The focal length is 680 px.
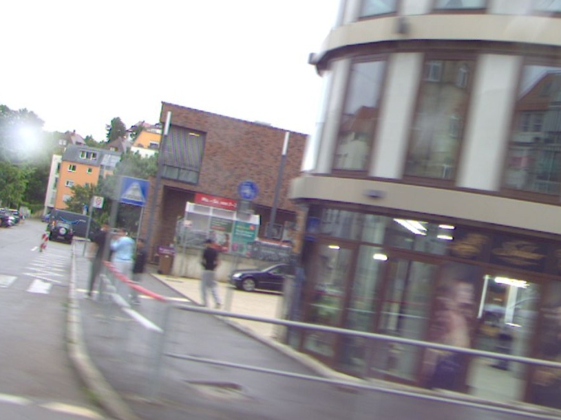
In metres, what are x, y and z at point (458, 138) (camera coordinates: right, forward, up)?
(3.25, 12.27, 1.26)

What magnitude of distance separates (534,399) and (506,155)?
385 cm

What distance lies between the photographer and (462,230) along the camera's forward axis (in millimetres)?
11233

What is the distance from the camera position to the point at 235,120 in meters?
41.2

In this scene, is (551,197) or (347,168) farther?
(347,168)

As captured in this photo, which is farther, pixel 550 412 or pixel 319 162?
pixel 319 162

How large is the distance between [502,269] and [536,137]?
83.1 inches

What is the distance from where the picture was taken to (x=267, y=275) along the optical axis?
29.8 m

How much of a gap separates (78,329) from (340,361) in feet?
16.2

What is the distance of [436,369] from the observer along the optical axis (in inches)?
436

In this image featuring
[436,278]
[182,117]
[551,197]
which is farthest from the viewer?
[182,117]

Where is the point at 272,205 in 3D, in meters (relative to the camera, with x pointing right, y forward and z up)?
(-0.42, 41.43, 0.20)

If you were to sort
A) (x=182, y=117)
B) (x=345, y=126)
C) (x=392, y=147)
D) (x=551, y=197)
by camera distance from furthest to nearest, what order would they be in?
(x=182, y=117), (x=345, y=126), (x=392, y=147), (x=551, y=197)

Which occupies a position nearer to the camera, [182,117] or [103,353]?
[103,353]

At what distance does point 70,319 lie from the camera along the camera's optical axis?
1244 cm

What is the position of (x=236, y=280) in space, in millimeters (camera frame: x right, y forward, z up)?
(-1837, 29399, -2938)

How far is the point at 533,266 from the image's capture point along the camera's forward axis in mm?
10598

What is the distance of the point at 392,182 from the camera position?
12.1 meters

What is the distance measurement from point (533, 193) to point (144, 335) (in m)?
6.61

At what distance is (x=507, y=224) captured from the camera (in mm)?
10661

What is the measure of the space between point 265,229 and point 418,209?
31.7 meters

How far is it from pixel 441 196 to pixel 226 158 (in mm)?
30538

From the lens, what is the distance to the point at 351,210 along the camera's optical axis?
1259 cm
